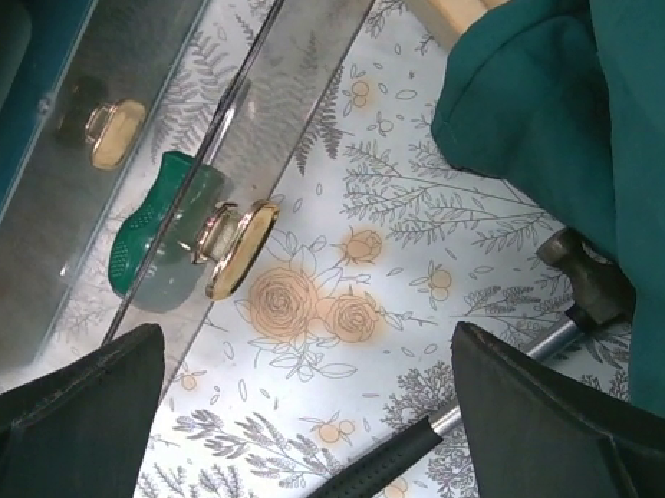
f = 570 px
What distance is the spot at (415, 447) from the camera at? No need to be exact. Tell me briefly.
=> I'd estimate 29 centimetres.
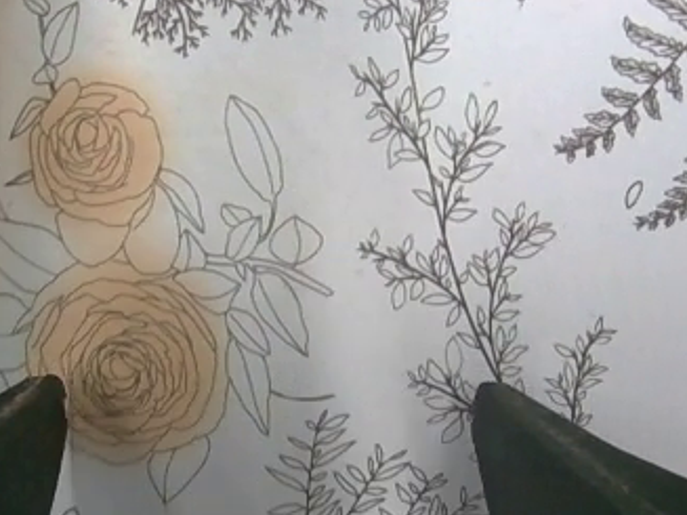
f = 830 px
What distance is the spot at (648, 238) from the camera at? No need to be exact. Tell me briefly.
=> I'd estimate 16 centimetres.
